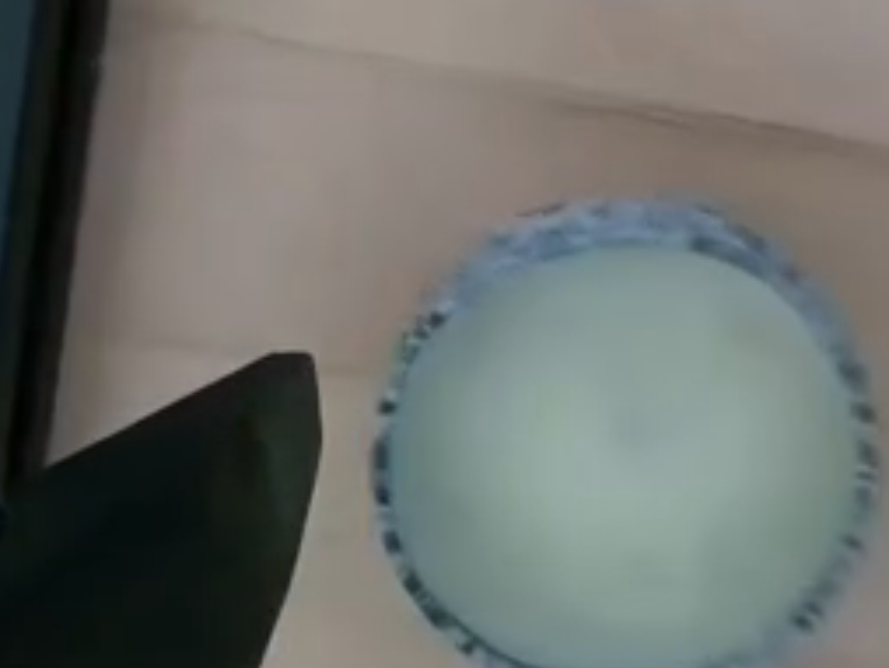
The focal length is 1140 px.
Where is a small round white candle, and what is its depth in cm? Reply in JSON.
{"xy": [617, 445], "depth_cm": 13.7}
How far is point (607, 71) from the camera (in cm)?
16.2
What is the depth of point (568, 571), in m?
0.137
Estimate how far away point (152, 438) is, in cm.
8.4
